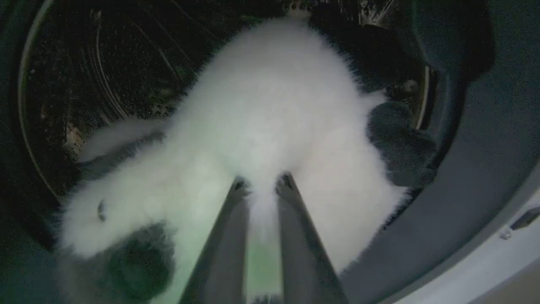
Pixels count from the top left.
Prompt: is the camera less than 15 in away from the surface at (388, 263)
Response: Yes.

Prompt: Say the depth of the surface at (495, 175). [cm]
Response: About 12.9 cm.

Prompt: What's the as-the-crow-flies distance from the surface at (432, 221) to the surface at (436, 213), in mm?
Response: About 9 mm.

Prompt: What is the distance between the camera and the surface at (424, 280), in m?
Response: About 0.177 m.

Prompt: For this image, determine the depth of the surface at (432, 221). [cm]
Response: About 17.4 cm.

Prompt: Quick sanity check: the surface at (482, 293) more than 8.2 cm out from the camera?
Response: Yes.

